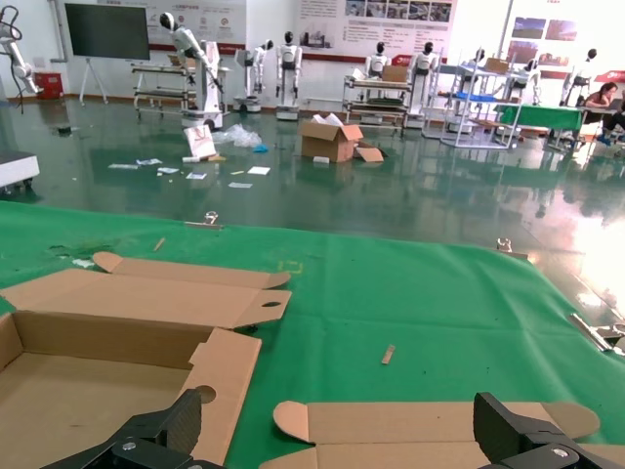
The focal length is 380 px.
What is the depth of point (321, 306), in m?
0.534
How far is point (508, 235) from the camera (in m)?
2.662
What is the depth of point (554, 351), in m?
0.471
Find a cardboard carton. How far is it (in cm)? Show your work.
Position in the image: (328, 141)
Endpoints: (302, 140), (353, 144)
Apparent size = √((353 - 302)² + (144 - 140)²) = 51 px
Physical size ≈ 56.1 cm
Depth = focal length × physical size / apparent size = 380 × 56.1 / 51 = 418.0 cm
